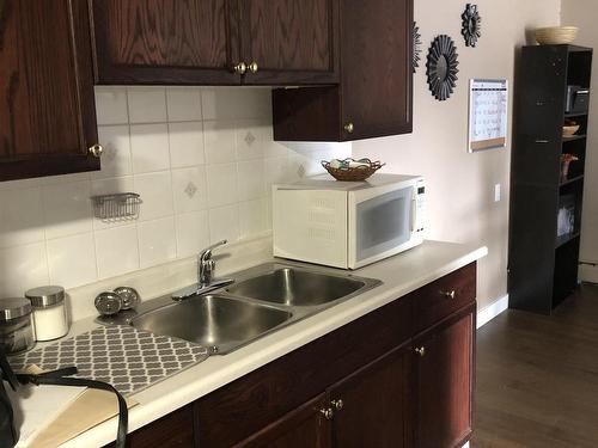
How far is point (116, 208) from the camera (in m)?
1.909
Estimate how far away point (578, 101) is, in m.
4.316
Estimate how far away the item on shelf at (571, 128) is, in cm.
434.0
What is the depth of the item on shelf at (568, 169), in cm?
440.2
